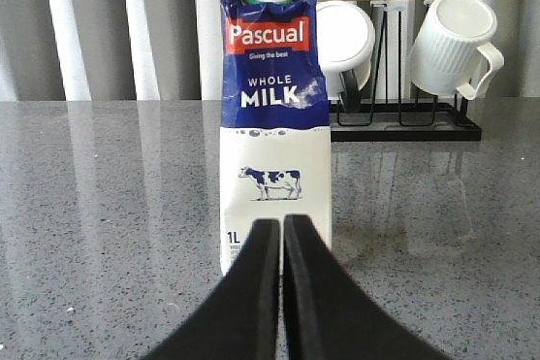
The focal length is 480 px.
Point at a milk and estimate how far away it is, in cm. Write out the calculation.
Location: (274, 110)
Edges: (221, 119), (329, 119)
Size in the image = 329 − 221 = 108 px
Actual size ≈ 6.4 cm
Depth = focal length × actual size / size in the image = 480 × 6.4 / 108 = 28.4 cm
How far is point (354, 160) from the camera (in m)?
0.52
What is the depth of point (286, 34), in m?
0.28
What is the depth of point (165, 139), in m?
0.59
